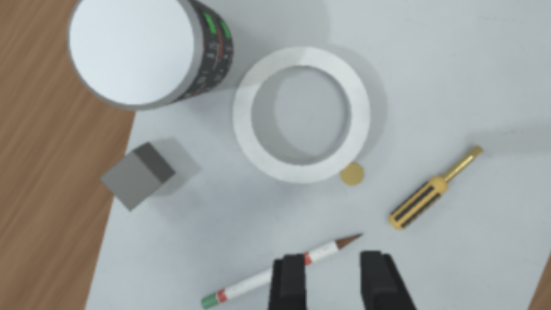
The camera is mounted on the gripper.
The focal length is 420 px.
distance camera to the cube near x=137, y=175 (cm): 31.7
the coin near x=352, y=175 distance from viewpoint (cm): 33.9
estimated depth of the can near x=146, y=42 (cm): 22.0
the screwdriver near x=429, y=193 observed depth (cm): 32.5
